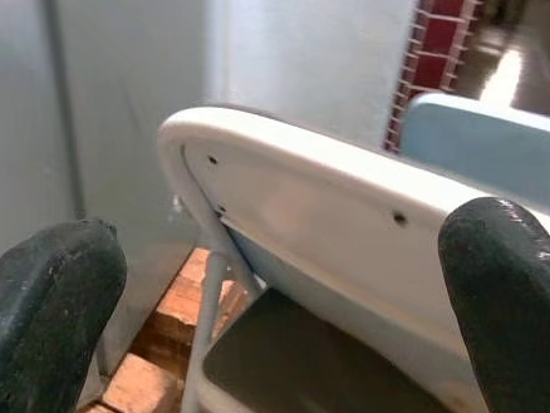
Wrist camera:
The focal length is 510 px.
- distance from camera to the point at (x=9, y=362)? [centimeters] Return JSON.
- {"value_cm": 5.9}
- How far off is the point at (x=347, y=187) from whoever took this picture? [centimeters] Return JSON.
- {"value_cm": 28.2}
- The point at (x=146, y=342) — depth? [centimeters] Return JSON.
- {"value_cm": 86.5}
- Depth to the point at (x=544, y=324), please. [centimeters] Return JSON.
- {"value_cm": 7.2}
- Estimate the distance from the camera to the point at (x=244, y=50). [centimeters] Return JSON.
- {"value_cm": 77.9}
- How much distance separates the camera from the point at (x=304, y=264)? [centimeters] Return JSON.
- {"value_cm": 40.0}
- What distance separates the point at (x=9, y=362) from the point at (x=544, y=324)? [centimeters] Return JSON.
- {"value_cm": 7.0}
